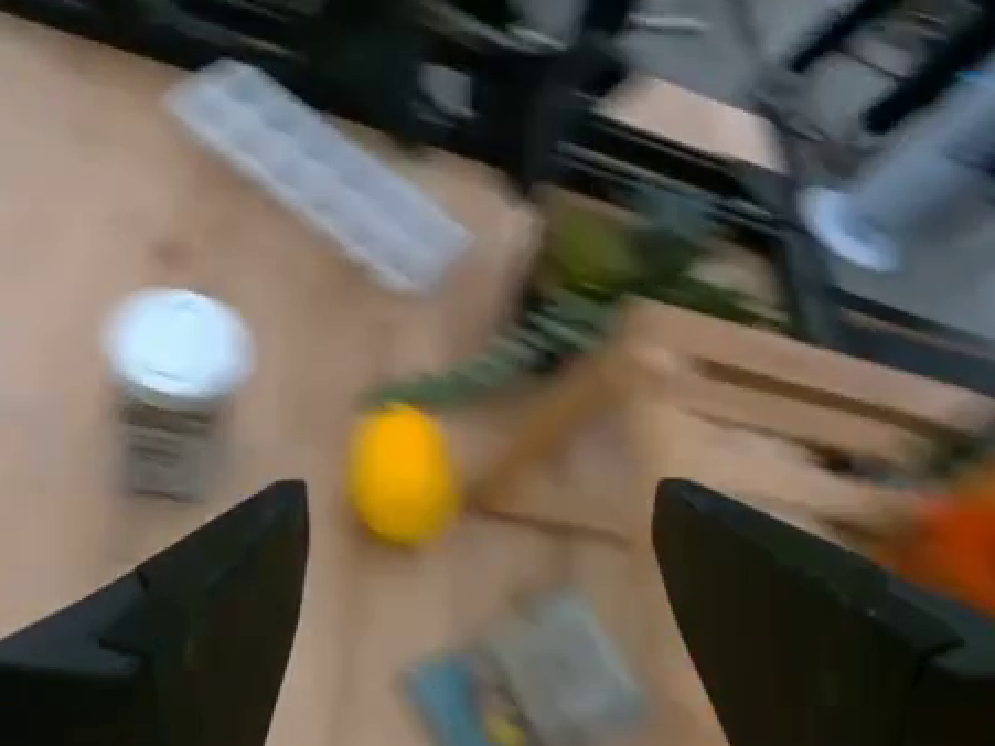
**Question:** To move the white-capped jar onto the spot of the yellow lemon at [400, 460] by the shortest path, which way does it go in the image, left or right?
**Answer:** right

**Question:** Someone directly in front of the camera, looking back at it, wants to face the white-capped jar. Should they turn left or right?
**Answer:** right

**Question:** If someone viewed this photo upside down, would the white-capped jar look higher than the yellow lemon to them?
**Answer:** no

